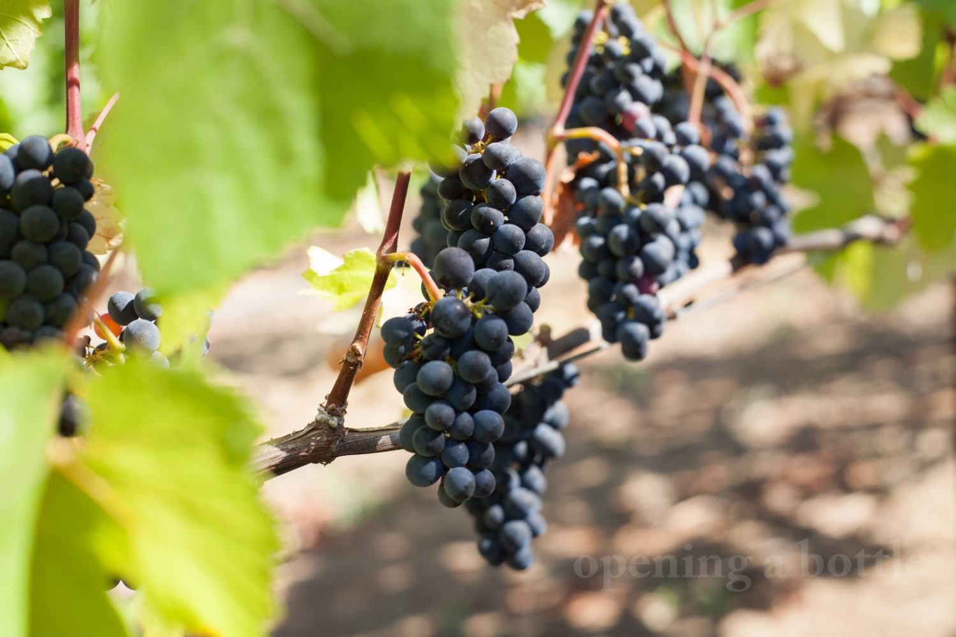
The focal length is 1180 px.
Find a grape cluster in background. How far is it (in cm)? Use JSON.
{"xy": [522, 471], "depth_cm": 57.4}
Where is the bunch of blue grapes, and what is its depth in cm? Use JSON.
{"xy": [470, 311], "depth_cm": 43.5}
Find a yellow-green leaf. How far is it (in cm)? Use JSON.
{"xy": [342, 275], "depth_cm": 48.8}
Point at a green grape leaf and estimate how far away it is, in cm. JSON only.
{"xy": [831, 183], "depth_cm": 82.5}
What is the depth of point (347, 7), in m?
0.355
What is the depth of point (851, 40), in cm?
68.9
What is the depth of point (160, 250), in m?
0.349
